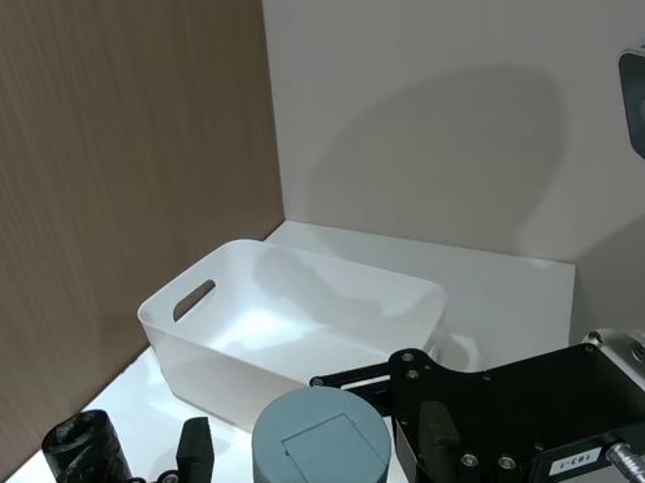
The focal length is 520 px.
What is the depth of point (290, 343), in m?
0.667
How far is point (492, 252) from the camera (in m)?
0.808
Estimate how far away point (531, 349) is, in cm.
62.2
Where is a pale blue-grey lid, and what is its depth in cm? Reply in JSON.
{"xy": [320, 440], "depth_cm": 17.3}
